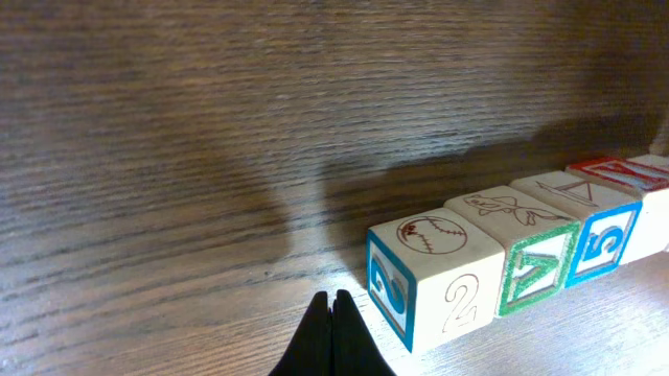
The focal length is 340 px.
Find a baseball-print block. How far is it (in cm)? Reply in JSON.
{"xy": [435, 260], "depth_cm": 9.1}
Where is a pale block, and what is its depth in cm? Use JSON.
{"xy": [607, 209], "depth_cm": 10.7}
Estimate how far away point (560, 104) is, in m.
0.126
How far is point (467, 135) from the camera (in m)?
0.115
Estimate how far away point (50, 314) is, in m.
0.086
